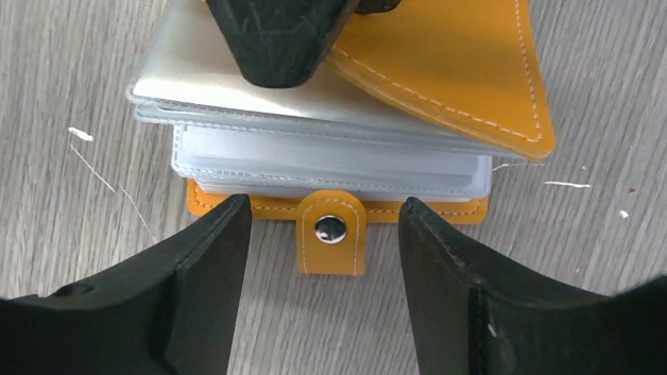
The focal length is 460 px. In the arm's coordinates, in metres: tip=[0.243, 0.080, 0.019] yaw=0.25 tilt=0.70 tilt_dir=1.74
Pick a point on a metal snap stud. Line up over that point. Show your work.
Metal snap stud: at (330, 229)
Going straight down, the gripper lands at: (320, 206)
Gap right in the image ≈ 0.003 m
Gap up in the image ≈ -0.005 m
Image right, in the arm's axes = (cos(yaw), sin(yaw)) = (cos(0.25), sin(0.25)) = (0.969, 0.247)
Image up, in the arm's axes = (-sin(yaw), cos(yaw)) = (-0.247, 0.969)
Move = gap right · image right + gap up · image up = 0.003 · (0.969, 0.247) + (-0.005) · (-0.247, 0.969) = (0.004, -0.004) m
Goal = tip + move = (0.243, 0.080) + (0.004, -0.004) = (0.247, 0.076) m
Distance to move = √(0.004² + (-0.004)²) = 0.006 m
Already lined up (within 0.02 m)? 0.006 < 0.02, so yes
